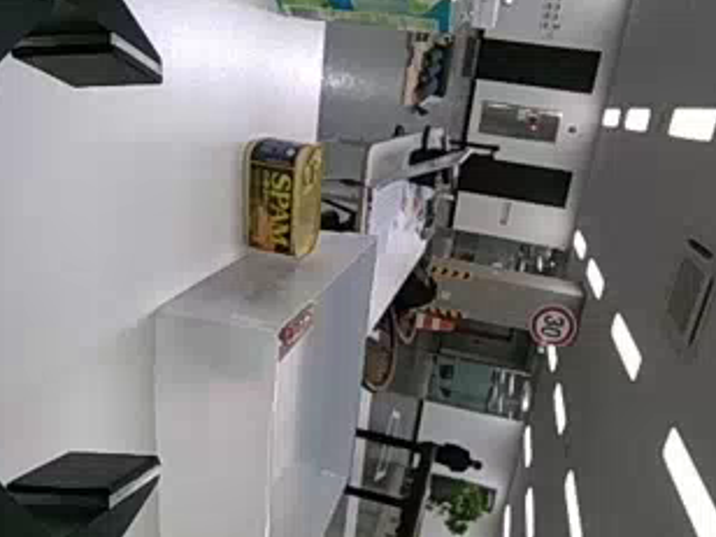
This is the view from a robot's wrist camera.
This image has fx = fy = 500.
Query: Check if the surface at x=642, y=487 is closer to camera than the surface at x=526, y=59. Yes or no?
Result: yes
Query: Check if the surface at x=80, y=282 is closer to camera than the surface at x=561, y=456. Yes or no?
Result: yes
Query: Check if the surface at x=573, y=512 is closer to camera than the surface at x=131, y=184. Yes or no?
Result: no
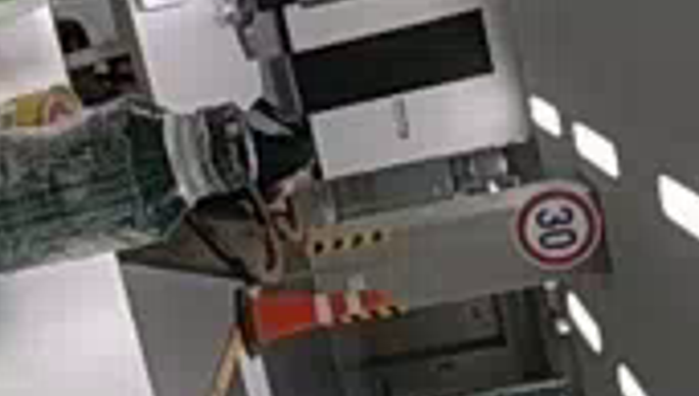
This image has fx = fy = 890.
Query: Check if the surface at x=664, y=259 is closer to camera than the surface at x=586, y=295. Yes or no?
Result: yes
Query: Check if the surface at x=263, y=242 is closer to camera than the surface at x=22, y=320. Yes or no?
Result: no
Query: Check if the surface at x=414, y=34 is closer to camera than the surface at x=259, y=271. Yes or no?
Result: no
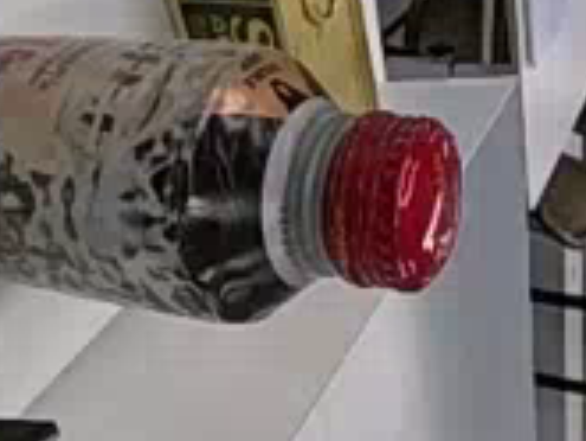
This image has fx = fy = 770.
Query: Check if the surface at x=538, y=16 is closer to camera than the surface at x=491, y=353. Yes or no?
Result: no
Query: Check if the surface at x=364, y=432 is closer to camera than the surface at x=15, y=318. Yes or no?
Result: no
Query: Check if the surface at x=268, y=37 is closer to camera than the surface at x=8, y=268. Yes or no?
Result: no
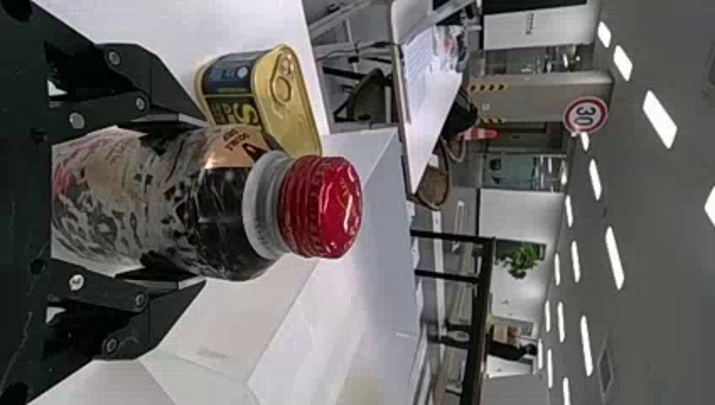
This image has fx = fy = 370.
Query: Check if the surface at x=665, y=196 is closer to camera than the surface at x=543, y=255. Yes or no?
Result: yes
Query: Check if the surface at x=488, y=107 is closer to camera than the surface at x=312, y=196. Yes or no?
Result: no
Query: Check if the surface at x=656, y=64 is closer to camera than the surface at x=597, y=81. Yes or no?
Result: yes
